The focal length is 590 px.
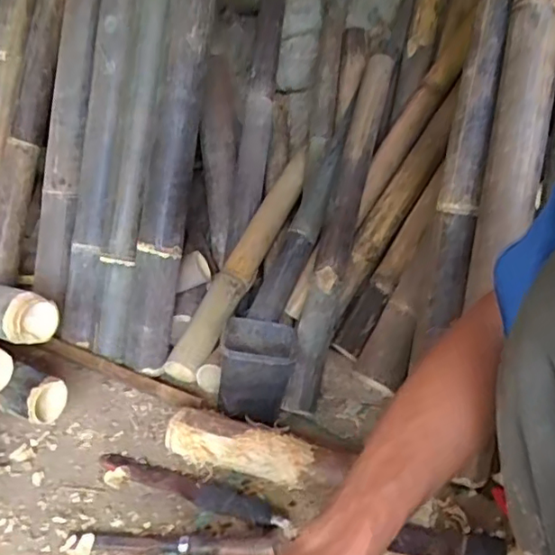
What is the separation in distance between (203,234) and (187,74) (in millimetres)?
503

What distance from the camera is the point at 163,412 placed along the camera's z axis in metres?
0.89

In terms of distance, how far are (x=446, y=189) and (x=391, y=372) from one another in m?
0.27

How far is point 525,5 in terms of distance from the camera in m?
0.70

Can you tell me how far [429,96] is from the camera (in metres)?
1.03

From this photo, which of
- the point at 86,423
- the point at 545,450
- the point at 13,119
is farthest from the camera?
the point at 13,119

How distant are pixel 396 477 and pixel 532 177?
0.46 meters

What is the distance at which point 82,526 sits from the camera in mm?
696

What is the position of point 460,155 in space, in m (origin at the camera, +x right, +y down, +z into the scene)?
(0.242, -0.161, 0.781)

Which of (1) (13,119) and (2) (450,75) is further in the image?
(1) (13,119)

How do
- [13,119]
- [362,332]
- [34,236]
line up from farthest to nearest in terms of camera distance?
[34,236], [13,119], [362,332]

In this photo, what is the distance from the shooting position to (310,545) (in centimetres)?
40.9

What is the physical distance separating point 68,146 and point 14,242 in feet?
0.75

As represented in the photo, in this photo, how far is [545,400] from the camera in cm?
30.8

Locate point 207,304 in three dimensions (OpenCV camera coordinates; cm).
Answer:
(-11.7, 4.6, 99.4)

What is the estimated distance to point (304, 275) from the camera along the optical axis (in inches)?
39.64

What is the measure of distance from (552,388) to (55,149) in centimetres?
93.1

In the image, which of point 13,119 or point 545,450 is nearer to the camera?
point 545,450

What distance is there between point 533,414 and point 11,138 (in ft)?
3.65

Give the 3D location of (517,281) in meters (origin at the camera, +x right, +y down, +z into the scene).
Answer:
(0.159, 0.003, 0.392)

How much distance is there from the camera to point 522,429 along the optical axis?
328 millimetres

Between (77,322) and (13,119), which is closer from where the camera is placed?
(77,322)

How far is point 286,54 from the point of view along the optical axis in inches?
52.60
